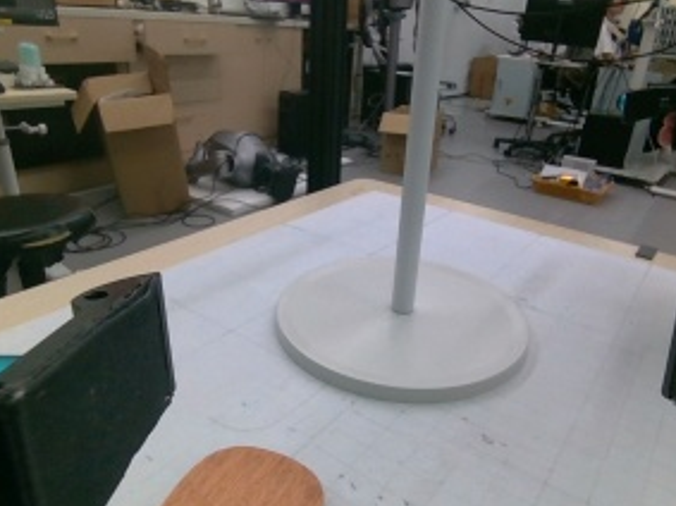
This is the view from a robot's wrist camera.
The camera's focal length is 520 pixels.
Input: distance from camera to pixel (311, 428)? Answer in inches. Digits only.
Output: 12.5
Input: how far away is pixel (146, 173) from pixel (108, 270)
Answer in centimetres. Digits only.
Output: 184.7
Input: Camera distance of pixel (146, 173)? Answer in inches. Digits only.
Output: 88.2
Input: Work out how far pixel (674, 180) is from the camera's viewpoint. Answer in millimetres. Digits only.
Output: 3374
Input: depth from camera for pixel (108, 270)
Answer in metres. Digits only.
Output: 0.522
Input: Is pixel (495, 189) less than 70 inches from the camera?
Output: no
